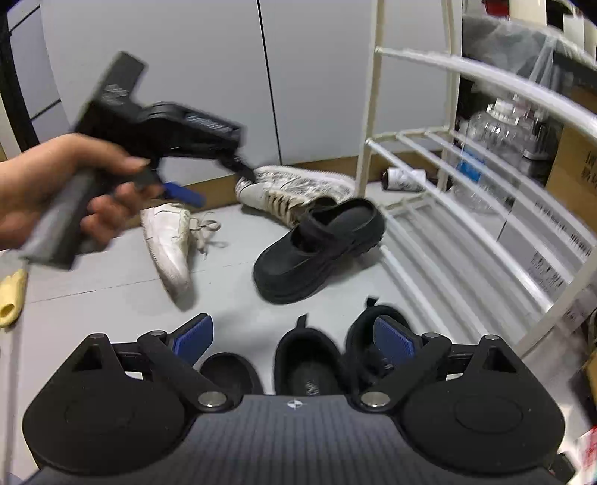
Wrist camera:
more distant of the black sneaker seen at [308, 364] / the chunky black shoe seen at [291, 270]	the chunky black shoe
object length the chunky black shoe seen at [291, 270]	26 centimeters
